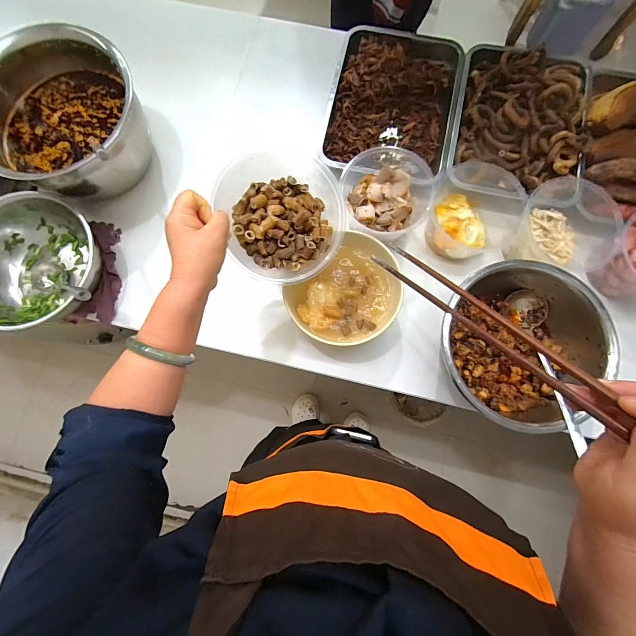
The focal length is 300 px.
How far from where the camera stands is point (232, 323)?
57.9 cm

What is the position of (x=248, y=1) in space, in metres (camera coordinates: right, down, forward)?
(-0.386, -1.765, 1.699)

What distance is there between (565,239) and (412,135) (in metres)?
0.374

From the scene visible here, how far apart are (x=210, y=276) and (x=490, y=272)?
1.413 feet

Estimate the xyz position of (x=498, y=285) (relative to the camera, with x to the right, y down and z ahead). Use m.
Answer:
(0.344, -0.061, 0.580)

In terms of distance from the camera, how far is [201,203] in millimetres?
355

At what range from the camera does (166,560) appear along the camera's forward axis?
18.3 cm

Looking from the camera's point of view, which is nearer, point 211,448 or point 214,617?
point 214,617

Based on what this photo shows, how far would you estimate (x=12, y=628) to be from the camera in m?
0.156

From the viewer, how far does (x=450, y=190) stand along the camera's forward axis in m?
0.653

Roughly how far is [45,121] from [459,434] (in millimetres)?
1572

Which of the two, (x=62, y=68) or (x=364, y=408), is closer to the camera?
(x=62, y=68)

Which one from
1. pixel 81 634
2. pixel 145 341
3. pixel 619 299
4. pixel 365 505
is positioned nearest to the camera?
pixel 81 634

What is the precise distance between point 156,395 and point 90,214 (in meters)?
0.550

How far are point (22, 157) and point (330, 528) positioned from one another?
0.819 meters

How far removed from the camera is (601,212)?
0.586m

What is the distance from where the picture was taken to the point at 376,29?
0.675m

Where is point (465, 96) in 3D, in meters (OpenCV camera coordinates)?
(0.311, -0.469, 0.644)

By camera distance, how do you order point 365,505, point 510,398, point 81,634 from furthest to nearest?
point 510,398, point 365,505, point 81,634

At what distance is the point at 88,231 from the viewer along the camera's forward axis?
55.8 centimetres

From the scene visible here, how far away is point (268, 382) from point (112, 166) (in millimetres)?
1016

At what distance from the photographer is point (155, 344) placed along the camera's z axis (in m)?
0.327

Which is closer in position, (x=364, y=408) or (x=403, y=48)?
(x=403, y=48)
